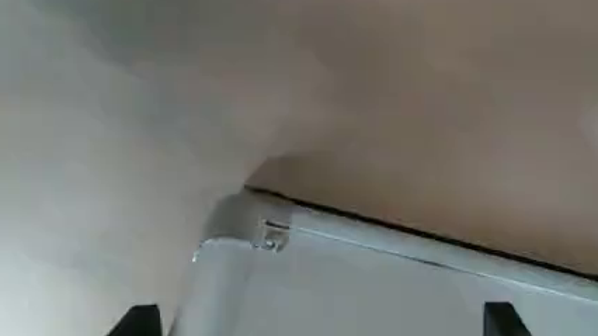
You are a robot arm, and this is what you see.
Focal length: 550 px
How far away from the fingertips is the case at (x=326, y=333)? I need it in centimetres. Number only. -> 1.6
